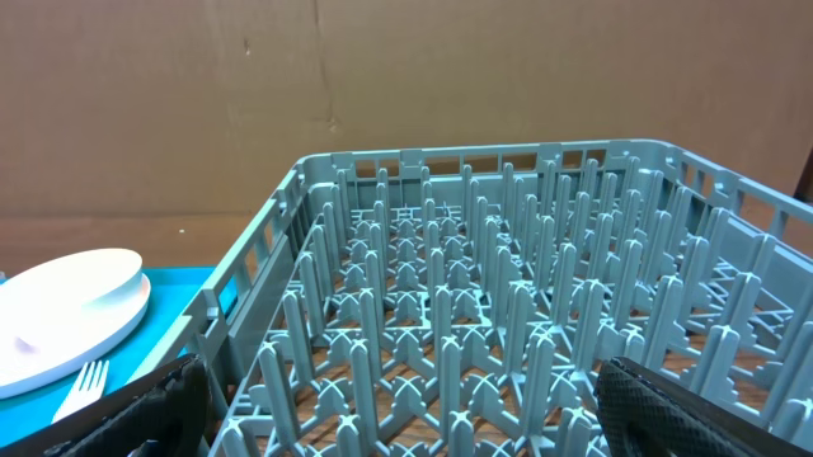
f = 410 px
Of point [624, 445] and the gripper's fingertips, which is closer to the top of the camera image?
the gripper's fingertips
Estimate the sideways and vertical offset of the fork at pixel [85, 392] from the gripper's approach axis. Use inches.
left: 9.8 inches, down: 7.1 inches
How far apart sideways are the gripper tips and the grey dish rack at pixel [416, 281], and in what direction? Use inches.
right: 0.5 inches
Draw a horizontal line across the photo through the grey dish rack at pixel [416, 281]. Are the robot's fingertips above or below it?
below
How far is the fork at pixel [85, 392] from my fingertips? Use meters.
0.347 meters
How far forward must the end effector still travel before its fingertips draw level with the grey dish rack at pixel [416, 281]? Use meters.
0.293 meters
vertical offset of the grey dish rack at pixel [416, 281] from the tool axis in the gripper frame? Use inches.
down: 6.2 inches
